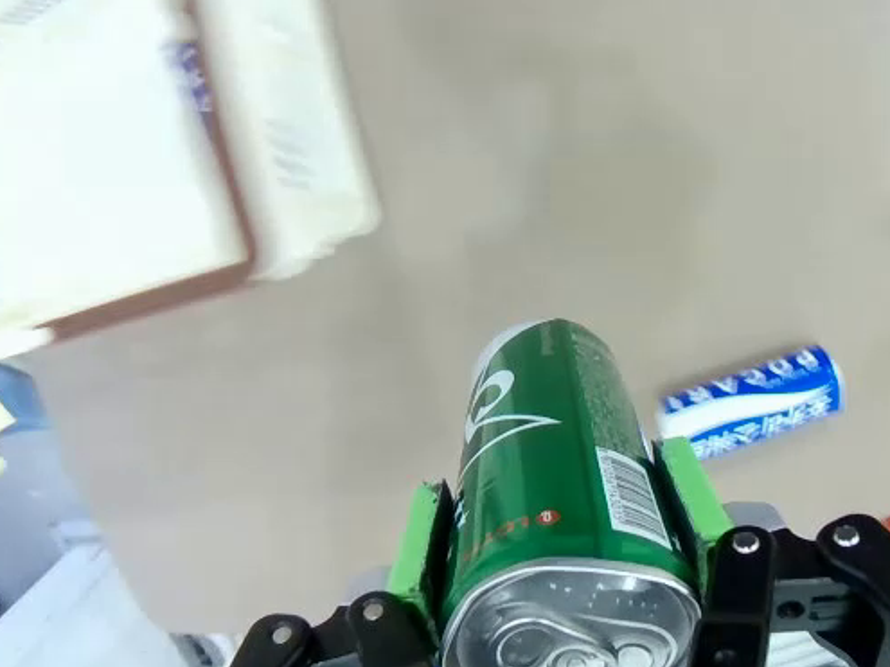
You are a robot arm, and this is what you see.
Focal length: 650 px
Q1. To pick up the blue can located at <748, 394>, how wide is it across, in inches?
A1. My estimate is 2 inches.

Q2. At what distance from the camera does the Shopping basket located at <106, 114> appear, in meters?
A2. The Shopping basket located at <106, 114> sits about 0.42 meters away.

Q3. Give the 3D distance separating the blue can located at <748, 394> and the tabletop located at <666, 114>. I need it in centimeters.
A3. Around 21 centimeters, point to point.

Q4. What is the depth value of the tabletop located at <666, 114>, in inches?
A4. Depth: 17 inches.

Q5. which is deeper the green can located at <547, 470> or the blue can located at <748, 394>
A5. the blue can

